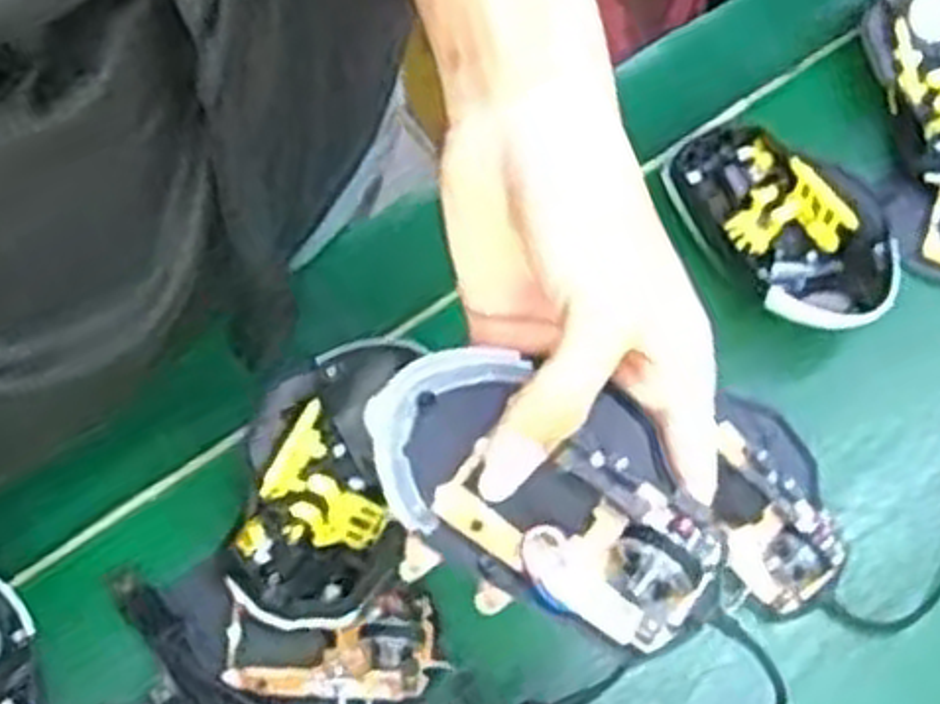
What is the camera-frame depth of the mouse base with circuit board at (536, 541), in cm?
39.8
